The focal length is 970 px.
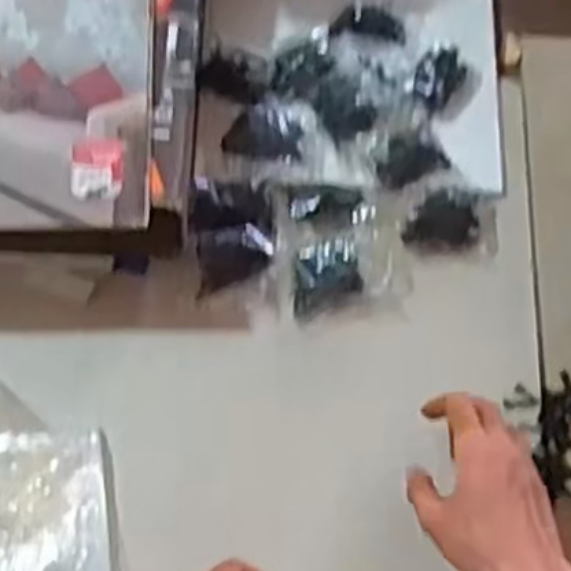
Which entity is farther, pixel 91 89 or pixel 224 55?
pixel 224 55

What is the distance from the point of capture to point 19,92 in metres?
0.67

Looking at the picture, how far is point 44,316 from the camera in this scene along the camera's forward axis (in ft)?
2.30

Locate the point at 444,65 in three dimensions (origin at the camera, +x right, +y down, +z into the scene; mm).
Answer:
(127, -177, 784)

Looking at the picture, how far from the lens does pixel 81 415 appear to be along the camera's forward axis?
0.69 metres

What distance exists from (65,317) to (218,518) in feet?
0.60

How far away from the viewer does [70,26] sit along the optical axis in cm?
69.9

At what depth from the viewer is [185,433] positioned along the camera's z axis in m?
0.72

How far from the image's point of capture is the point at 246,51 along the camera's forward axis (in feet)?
2.57

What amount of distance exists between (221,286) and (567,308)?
0.26 metres

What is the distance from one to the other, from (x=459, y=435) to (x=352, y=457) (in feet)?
0.40

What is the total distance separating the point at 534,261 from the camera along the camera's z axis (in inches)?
30.29

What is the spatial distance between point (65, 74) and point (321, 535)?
380mm

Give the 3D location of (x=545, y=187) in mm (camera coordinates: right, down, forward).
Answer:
(207, -79, 788)

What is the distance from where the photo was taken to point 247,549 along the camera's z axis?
2.305 feet

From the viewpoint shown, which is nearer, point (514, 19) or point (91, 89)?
point (91, 89)

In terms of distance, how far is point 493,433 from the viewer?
0.62 meters

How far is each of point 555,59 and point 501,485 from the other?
407mm

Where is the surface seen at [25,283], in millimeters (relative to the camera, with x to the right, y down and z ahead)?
(-193, -2, 711)

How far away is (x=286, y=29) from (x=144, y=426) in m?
0.36
